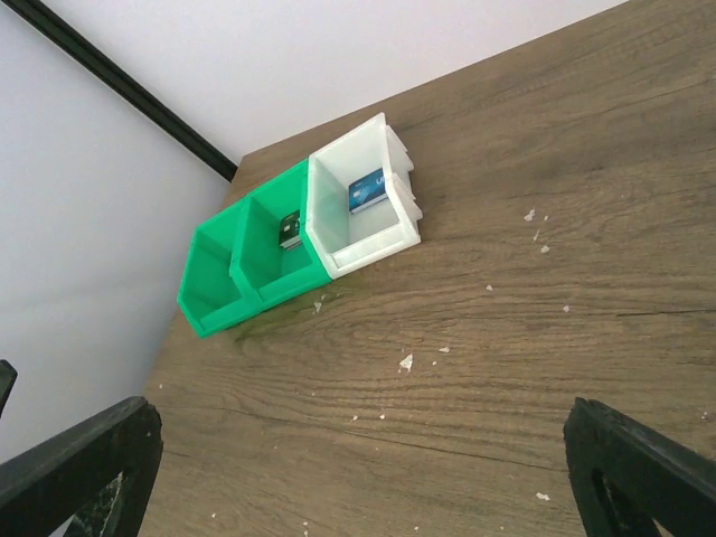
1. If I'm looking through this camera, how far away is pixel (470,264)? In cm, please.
About 45.7 centimeters.
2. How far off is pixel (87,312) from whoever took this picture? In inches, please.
About 28.5 inches.
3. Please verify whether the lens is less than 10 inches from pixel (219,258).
No.
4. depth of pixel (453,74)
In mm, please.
About 642 millimeters.
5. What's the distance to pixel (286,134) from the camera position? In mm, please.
About 858 millimeters.
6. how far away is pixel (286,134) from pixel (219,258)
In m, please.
About 0.299 meters.
